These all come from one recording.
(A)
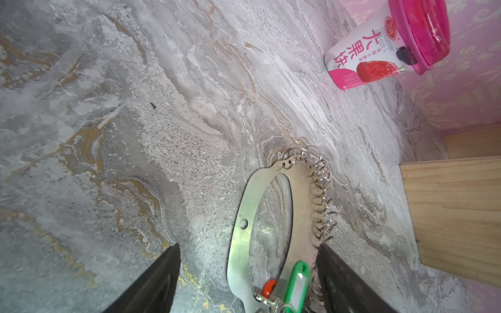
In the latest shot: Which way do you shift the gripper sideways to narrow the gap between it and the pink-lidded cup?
right
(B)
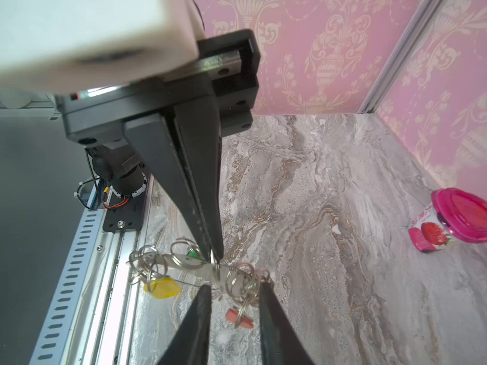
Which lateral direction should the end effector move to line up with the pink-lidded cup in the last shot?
right
